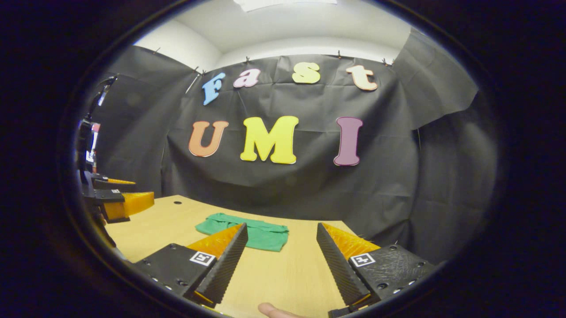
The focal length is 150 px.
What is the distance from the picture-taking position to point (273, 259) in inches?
14.38

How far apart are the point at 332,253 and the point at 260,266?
1.231 feet

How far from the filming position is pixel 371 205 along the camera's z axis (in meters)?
0.651

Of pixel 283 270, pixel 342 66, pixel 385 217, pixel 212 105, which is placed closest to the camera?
pixel 283 270

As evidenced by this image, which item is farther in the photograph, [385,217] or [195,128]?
[195,128]

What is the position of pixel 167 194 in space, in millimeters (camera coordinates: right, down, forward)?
(-987, 298, 875)

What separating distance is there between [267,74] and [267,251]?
1.260 meters

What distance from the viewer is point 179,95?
0.979m

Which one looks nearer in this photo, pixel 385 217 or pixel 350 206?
pixel 385 217

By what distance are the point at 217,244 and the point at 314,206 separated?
76.2 centimetres

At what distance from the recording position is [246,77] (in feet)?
3.171

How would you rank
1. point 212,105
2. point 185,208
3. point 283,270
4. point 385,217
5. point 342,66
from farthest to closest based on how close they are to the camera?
point 212,105 → point 342,66 → point 185,208 → point 385,217 → point 283,270

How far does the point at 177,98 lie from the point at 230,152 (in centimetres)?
97.2

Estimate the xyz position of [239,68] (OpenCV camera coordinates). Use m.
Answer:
(-0.423, -1.033, 1.019)

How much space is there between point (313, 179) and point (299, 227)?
0.306 meters

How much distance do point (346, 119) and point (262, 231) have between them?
79.3cm

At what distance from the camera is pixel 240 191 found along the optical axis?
85.1 centimetres

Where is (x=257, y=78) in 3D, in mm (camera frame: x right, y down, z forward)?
(-212, -766, 933)

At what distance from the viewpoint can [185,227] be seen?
45.5 centimetres

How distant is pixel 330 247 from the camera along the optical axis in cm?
9.7

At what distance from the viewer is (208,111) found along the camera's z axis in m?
0.990

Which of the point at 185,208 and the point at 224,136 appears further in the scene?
the point at 224,136

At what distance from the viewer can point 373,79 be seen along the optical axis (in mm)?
708
